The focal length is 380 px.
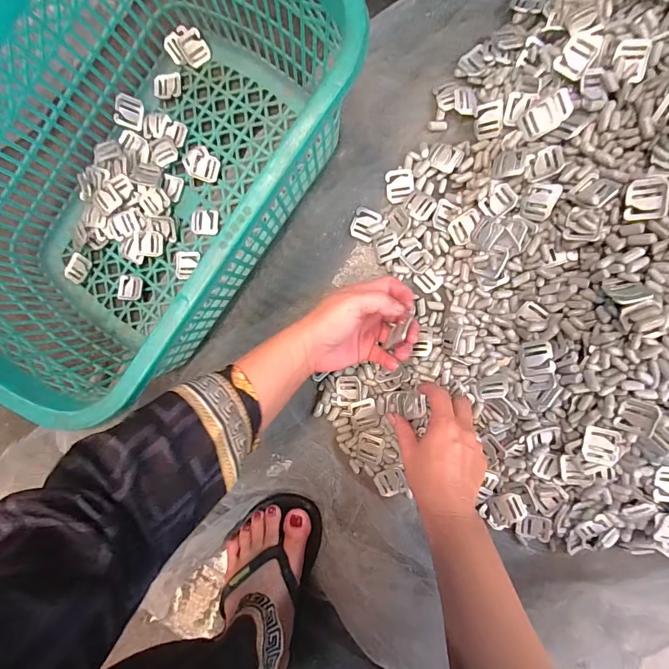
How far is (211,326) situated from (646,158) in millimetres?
466

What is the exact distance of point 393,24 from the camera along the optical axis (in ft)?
1.44

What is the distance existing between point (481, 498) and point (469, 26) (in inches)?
21.16

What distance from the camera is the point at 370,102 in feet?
1.47

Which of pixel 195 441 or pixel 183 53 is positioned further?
pixel 183 53

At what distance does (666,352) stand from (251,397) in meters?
0.35

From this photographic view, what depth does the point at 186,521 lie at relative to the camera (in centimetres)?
29.1

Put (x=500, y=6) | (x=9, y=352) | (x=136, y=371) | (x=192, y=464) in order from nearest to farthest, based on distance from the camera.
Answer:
1. (x=192, y=464)
2. (x=136, y=371)
3. (x=9, y=352)
4. (x=500, y=6)

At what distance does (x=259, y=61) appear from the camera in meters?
0.47

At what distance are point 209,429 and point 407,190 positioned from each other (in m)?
0.33

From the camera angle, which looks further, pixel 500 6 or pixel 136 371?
pixel 500 6

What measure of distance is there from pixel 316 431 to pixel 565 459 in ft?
0.86

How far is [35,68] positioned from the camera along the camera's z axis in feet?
1.33

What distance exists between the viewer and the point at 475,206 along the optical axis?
1.397 feet

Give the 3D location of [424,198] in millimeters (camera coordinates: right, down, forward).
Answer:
(101, -152, 433)

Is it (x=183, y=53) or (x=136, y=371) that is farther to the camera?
(x=183, y=53)

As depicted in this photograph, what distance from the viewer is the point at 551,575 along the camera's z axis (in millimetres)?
407

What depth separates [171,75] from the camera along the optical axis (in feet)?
1.62

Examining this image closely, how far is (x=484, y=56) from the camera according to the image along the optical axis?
425 mm

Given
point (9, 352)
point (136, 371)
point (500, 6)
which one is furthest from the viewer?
point (500, 6)

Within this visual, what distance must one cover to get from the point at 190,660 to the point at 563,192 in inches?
18.70

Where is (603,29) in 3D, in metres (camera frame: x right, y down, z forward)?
(0.265, -0.299, 0.380)

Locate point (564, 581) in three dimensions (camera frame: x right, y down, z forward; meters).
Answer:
(0.252, 0.271, 0.402)
